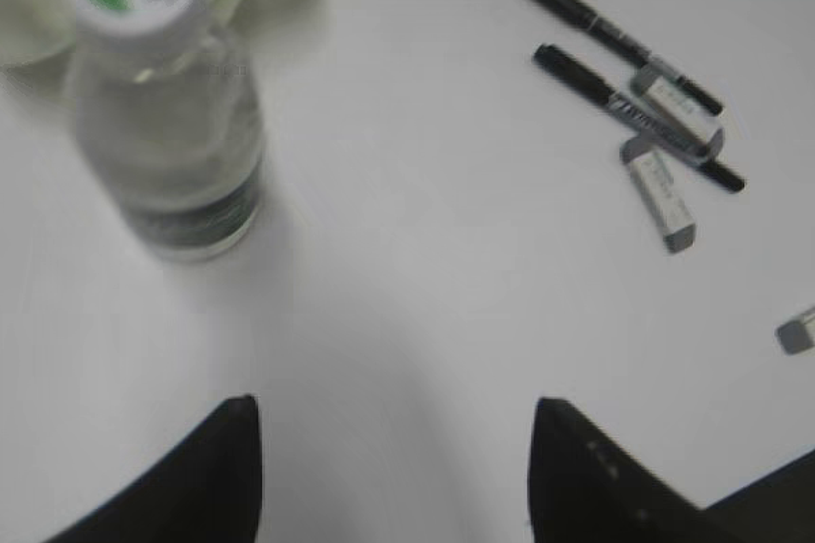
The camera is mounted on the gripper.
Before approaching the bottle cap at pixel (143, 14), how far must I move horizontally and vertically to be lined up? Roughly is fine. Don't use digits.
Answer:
six centimetres to the left / seven centimetres up
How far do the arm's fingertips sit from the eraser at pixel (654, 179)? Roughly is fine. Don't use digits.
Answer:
twenty-nine centimetres
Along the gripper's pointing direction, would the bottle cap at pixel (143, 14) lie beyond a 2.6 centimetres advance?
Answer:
yep
